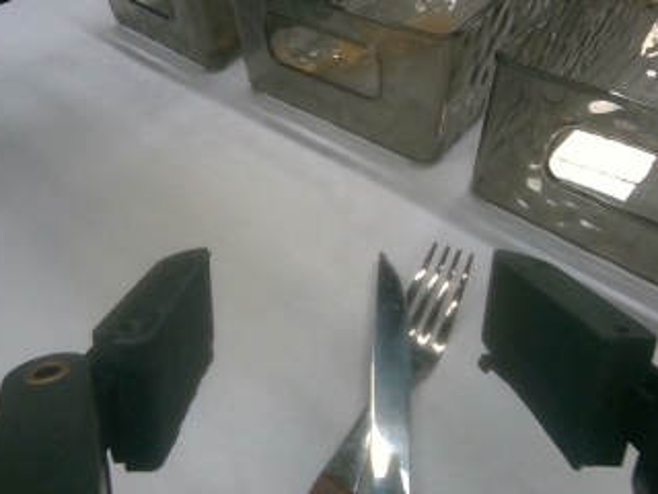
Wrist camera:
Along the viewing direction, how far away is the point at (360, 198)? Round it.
The point at (360, 198) sits about 10 in away.

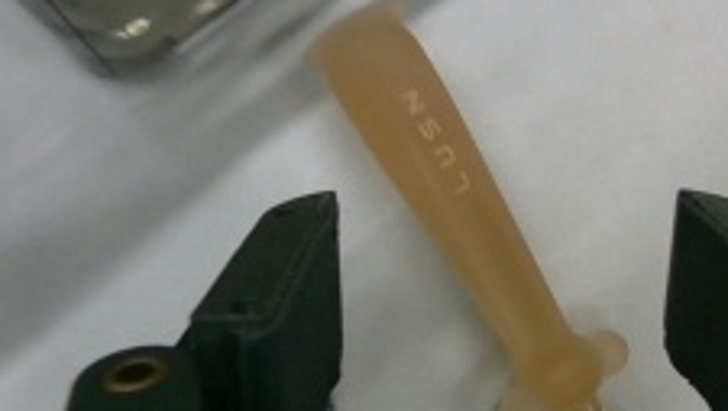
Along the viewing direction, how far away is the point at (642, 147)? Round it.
The point at (642, 147) sits about 5 in away.

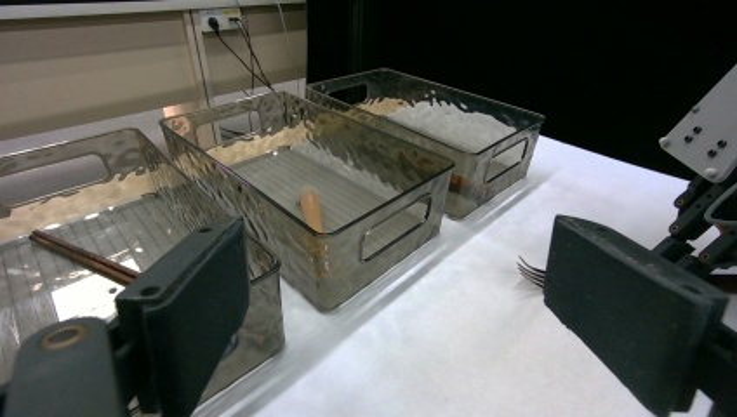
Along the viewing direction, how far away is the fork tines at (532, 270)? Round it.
The fork tines at (532, 270) sits about 13 in away.

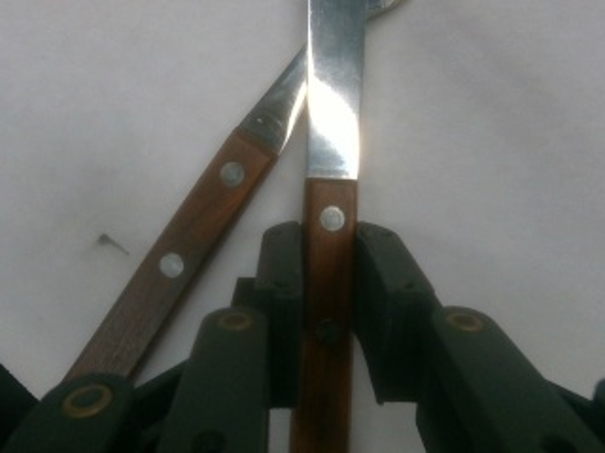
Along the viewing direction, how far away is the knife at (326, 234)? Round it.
The knife at (326, 234) sits about 3 in away.

